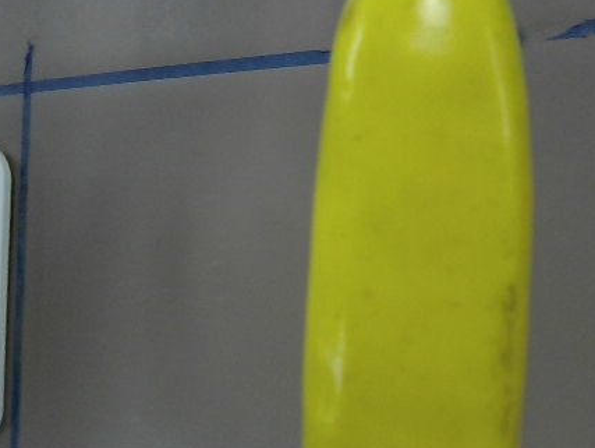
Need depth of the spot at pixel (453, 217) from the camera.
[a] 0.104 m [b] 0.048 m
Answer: [a]
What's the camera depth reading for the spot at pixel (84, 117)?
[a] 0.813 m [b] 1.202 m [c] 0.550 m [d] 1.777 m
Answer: [c]
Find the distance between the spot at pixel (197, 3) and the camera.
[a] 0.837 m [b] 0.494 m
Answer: [b]
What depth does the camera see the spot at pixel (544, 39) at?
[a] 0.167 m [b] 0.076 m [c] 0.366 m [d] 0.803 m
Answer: [c]
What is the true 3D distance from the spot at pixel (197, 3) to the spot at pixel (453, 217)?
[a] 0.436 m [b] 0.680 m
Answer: [a]
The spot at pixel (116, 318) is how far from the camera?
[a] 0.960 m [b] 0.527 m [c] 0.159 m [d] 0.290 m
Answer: [b]
